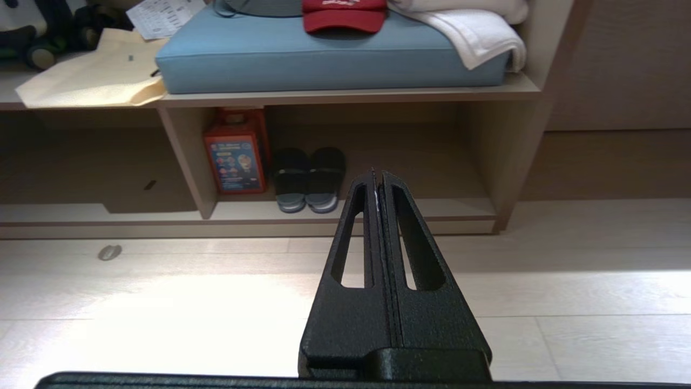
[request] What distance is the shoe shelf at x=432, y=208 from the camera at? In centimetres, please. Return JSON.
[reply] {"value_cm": 97.1}
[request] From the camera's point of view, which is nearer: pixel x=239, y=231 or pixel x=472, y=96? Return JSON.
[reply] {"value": "pixel x=472, y=96"}
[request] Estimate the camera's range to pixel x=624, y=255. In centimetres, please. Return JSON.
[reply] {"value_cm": 92.0}
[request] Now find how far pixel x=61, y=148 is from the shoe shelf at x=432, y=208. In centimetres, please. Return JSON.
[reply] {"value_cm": 129.7}
